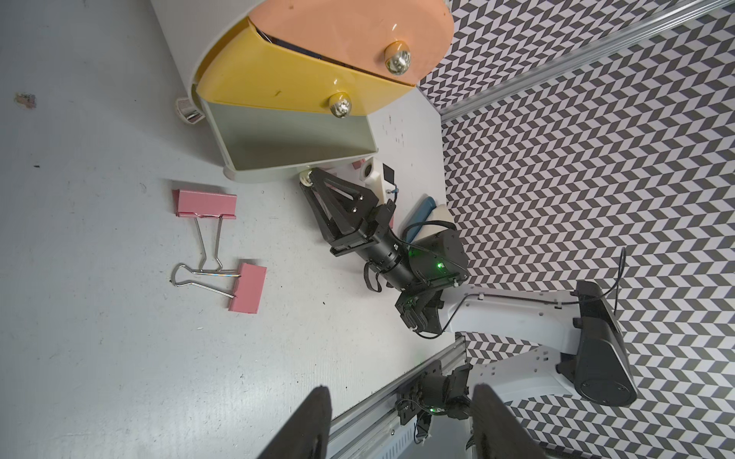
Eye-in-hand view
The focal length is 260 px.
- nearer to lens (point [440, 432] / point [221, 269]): point [221, 269]
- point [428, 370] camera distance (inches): 25
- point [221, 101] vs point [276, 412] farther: point [276, 412]
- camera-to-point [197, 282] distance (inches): 10
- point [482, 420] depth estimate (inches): 3
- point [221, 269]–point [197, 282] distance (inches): 1
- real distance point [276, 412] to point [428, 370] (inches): 16
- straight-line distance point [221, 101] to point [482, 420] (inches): 10
